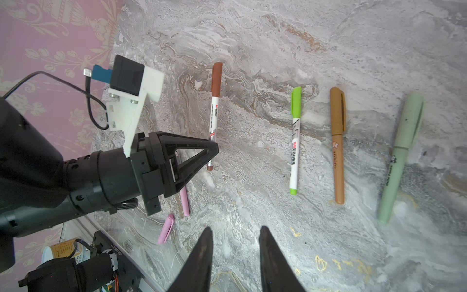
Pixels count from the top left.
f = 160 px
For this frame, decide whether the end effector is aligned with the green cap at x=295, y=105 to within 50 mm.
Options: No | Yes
No
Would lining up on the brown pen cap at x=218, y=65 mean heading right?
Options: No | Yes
No
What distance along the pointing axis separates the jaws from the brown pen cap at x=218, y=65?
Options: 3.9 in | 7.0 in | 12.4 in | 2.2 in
7.0 in
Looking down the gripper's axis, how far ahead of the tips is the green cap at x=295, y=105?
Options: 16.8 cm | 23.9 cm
16.8 cm
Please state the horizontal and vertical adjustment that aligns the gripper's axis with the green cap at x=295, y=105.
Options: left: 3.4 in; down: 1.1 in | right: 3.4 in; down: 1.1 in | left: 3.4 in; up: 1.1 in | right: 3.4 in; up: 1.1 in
right: 3.4 in; up: 1.1 in
